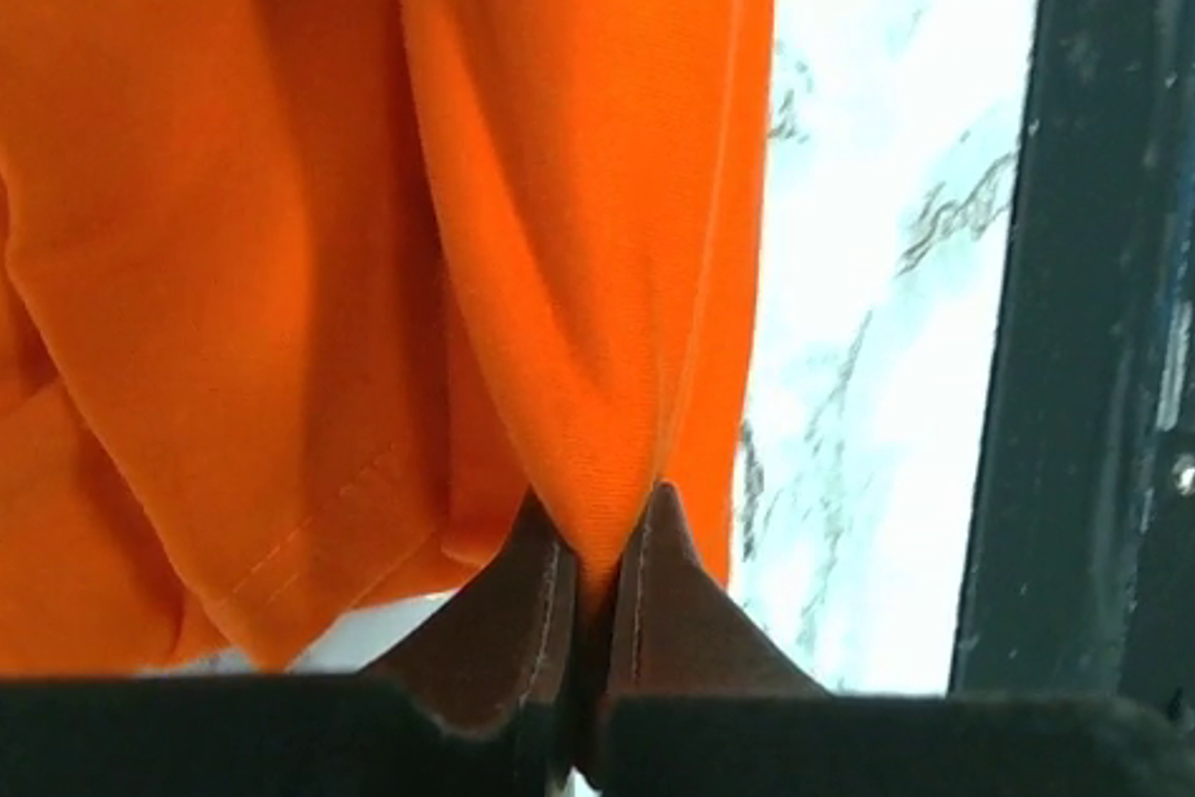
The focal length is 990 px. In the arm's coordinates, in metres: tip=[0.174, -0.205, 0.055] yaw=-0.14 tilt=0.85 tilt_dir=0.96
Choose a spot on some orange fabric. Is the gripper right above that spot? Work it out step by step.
Orange fabric: at (308, 112)
Going straight down, the gripper lands at: (525, 456)
Error right in the picture ≈ -0.037 m
Error up in the picture ≈ 0.060 m
Picture right, in the arm's axes = (cos(yaw), sin(yaw)) = (cos(-0.14), sin(-0.14)) = (0.990, -0.140)
Picture up, in the arm's axes = (-sin(yaw), cos(yaw)) = (0.140, 0.990)
Move = error right × picture right + error up × picture up = -0.037 × (0.990, -0.140) + 0.060 × (0.140, 0.990) = (-0.028, 0.065) m
Goal = tip + move = (0.174, -0.205) + (-0.028, 0.065) = (0.146, -0.140) m
Distance to move = √((-0.028)² + 0.065²) = 0.071 m
Lined up (within 0.02 m)? 0.071 ≥ 0.02, so no
